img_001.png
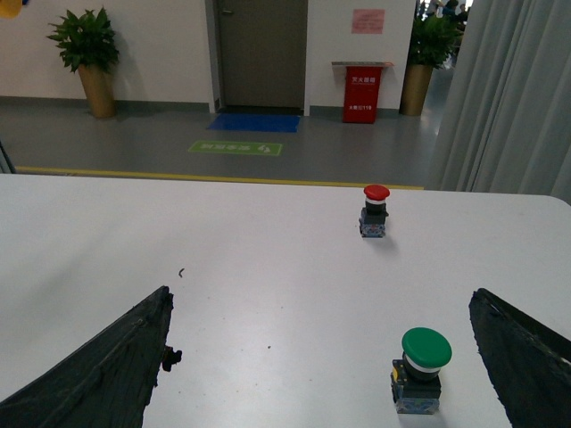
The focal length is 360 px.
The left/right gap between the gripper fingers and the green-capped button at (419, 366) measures 9.3 centimeters to the right.
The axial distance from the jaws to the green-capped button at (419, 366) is 10.0 centimeters.
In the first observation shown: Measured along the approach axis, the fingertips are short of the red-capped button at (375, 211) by 37.5 centimeters.
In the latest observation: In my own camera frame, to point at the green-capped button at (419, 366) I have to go down.
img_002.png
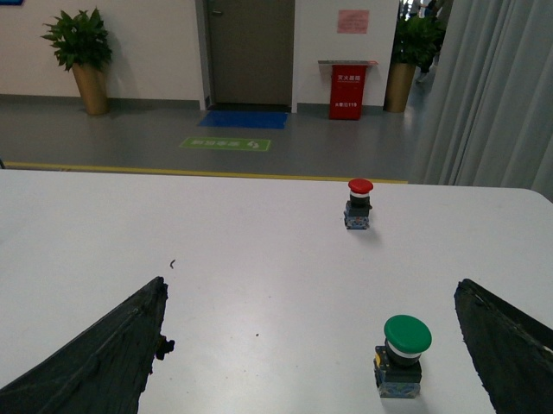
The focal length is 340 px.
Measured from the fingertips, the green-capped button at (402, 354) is 21.5 centimeters away.
